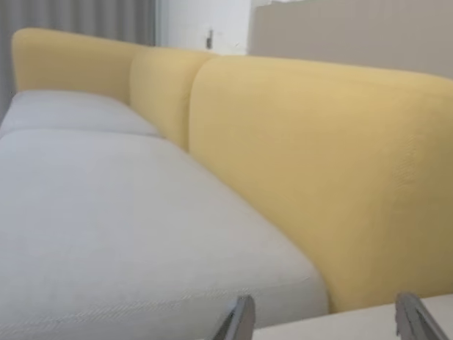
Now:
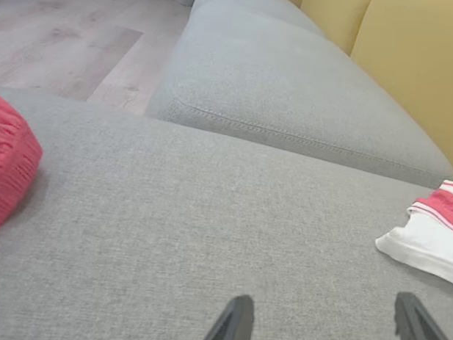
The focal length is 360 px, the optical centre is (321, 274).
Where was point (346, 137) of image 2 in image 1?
[174, 288]
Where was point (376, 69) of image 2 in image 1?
[215, 160]
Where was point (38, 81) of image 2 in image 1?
out of view
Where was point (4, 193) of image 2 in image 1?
out of view
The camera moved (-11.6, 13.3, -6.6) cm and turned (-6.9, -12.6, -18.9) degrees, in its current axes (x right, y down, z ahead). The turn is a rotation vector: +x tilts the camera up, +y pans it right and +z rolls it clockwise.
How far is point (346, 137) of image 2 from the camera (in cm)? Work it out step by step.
Match in image 1: (174, 288)
Lens distortion: small
With the camera's turn undone = (174, 288) rotated by (6.9, 12.6, 18.9) degrees = (268, 212)
Parallax in x = 268 - 346 = -78 px
Pixels from centre = 268 - 321 = -53 px
Depth = (focal length * move right - pixels from centre * move ahead) / parallax = (360 * (-11.6) - (-53) * (-6.6)) / (-78) = (-4176 - 349.8) / (-78) = -4525.8 / (-78) = 58.0 cm
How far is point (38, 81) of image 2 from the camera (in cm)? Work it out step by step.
Match in image 1: out of view, so can't triangulate
Estimated depth ~ 109.4 cm
